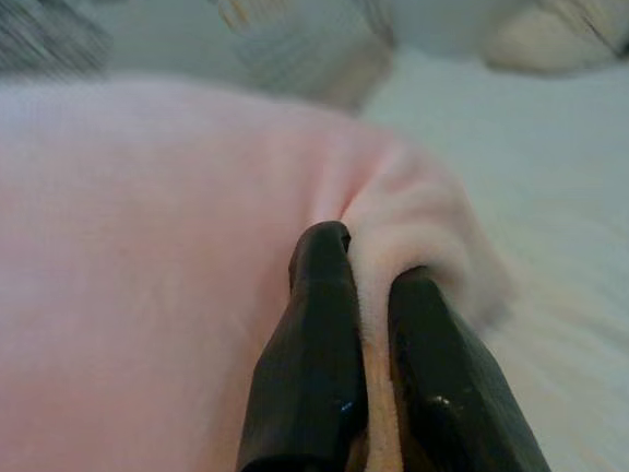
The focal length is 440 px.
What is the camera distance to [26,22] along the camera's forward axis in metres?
0.338

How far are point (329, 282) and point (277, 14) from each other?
69.2cm

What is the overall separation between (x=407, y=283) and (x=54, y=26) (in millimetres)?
400

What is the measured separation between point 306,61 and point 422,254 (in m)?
0.733

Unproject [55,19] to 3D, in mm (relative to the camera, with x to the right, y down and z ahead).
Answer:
(-208, -174, 358)

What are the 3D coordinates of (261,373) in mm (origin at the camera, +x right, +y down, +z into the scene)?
(-7, 19, 62)

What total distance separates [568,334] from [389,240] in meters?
0.330

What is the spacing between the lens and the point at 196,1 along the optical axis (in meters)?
0.507

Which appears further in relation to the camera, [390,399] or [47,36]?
[47,36]

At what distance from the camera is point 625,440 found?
0.275 metres

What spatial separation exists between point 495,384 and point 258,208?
0.074m

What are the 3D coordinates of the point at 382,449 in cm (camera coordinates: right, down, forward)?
(0.9, 2.9, 6.1)

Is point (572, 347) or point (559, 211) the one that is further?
point (559, 211)

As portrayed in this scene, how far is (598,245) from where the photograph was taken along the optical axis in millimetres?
433

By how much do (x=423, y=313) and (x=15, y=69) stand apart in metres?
0.377

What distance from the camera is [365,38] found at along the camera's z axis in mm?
991

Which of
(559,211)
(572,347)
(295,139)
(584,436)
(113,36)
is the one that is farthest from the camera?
(559,211)

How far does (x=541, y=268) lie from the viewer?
0.414 m

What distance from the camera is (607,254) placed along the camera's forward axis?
16.54 inches

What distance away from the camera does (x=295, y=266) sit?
3.28 inches

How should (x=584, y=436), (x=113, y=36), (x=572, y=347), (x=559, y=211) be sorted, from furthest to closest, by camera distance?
1. (x=559, y=211)
2. (x=113, y=36)
3. (x=572, y=347)
4. (x=584, y=436)

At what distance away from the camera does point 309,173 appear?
0.412 feet

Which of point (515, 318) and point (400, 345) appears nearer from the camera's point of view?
point (400, 345)
